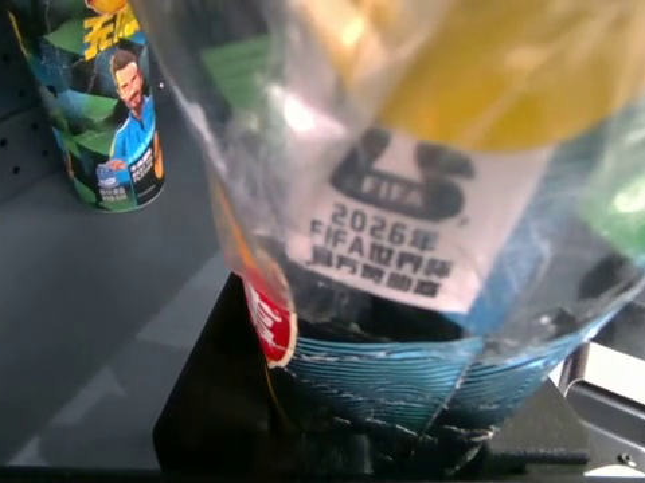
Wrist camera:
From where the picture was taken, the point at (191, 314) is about 0.27 m away.
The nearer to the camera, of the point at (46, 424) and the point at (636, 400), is the point at (46, 424).
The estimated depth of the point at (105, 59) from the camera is 0.24 m.
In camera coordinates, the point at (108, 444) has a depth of 0.21 m.
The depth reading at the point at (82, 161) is 0.28 m.
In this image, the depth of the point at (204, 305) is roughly 0.28 m.
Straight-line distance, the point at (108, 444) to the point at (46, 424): 0.03 m.
